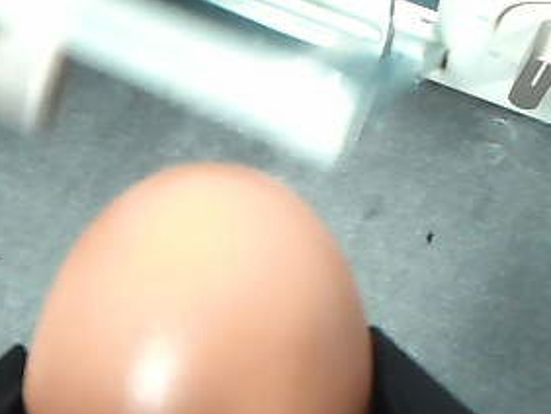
760 millimeters — is the point at <405, 16> closer than that to the camera?
Yep.
Depth to the point at <182, 213>, please. No need to be exact.
Estimated at 99 millimeters.
How far back from the lens is the reddish-brown egg seen at <194, 372>? No need to be exact.
I'd say 88 millimeters.
Compute the depth of the point at <40, 125> in camera coordinates. No need to be exact.
Depth: 382 millimeters.
How far back from the lens is the point at <514, 184>? No need to be exact.
It's 369 millimeters away.
